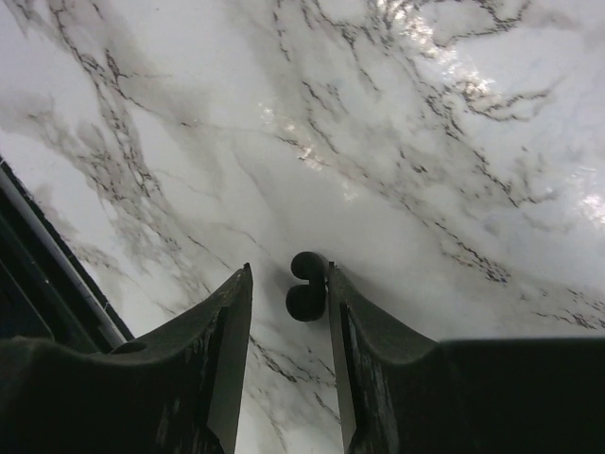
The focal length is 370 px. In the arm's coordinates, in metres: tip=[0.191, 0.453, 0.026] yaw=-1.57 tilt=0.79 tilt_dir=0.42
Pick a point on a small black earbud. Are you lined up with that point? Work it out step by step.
Small black earbud: at (305, 300)
Spot straight below the gripper: (297, 273)
Error right in the image ≈ 0.004 m
Error up in the image ≈ -0.011 m
Image right, in the arm's axes = (cos(yaw), sin(yaw)) = (cos(-1.57), sin(-1.57)) = (0.001, -1.000)
Image up, in the arm's axes = (-sin(yaw), cos(yaw)) = (1.000, 0.001)
Move = error right · image right + error up · image up = 0.004 · (0.001, -1.000) + (-0.011) · (1.000, 0.001) = (-0.011, -0.004) m
Target = tip + move = (0.191, 0.453) + (-0.011, -0.004) = (0.180, 0.449) m
Length of the move = √((-0.011)² + (-0.004)²) = 0.012 m
Lined up (within 0.02 m)? 0.012 < 0.02, so yes
